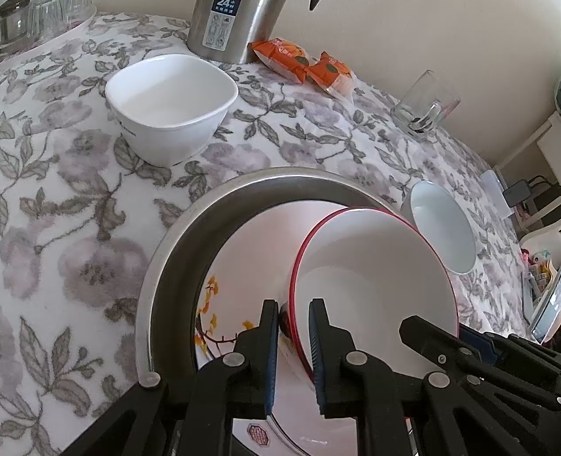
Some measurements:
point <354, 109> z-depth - 37.8cm.
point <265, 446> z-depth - 10.7cm.
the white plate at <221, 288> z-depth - 14.3cm.
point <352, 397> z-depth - 6.3cm.
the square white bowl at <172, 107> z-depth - 25.6cm.
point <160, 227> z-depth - 19.9cm.
